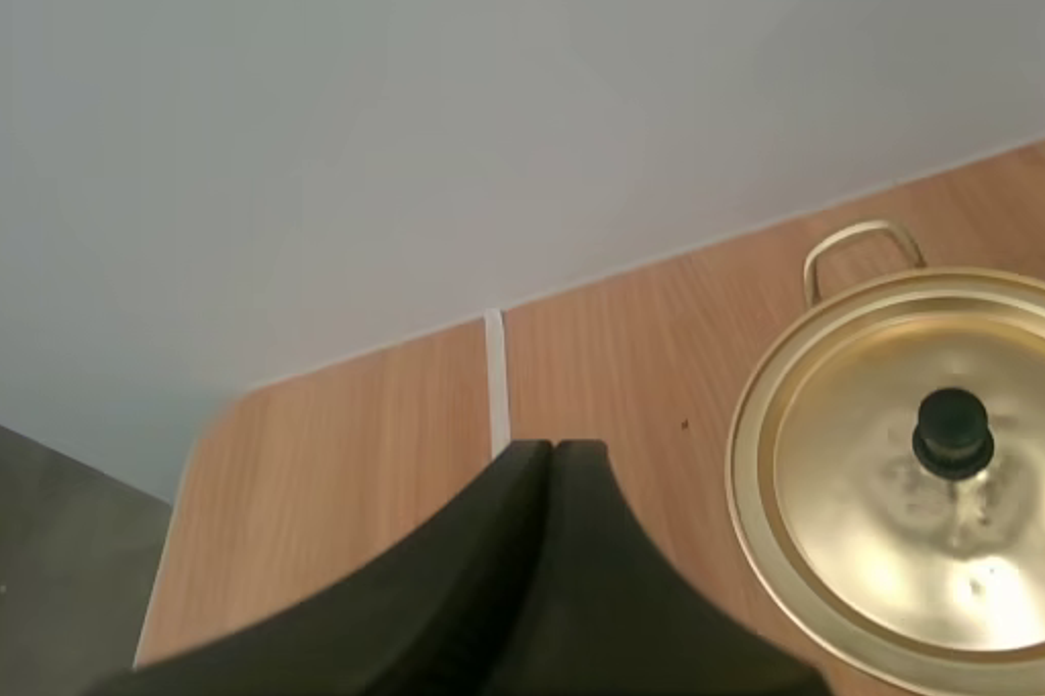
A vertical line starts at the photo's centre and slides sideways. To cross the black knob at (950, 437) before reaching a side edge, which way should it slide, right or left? Right.
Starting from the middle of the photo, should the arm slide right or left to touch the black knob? Right.
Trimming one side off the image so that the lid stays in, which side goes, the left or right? Left.
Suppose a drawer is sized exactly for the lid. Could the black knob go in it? Yes.
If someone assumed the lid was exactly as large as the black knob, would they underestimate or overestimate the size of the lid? Underestimate.
